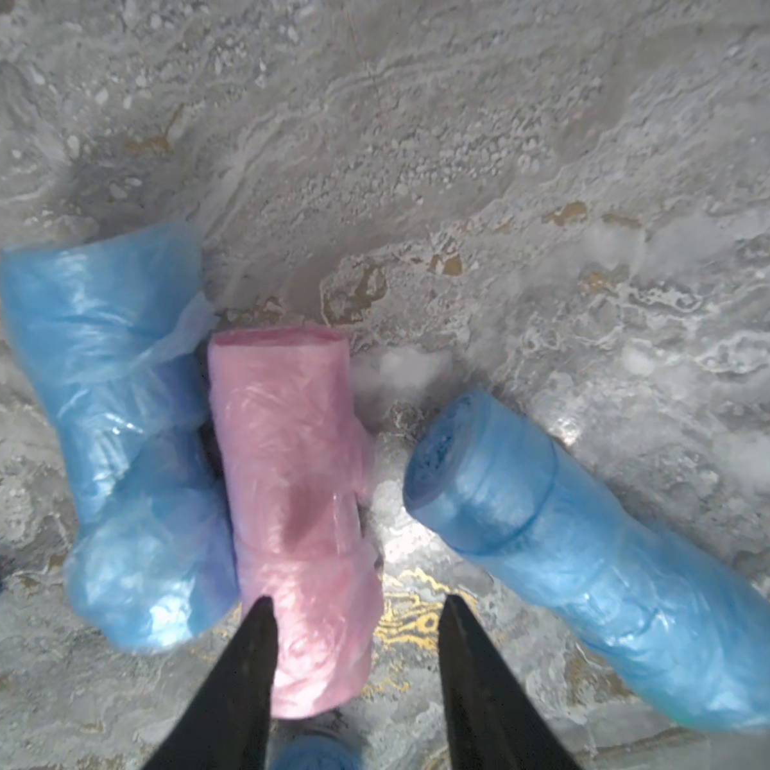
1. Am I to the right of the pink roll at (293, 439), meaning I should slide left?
Yep
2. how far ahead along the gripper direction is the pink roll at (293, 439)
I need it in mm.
29
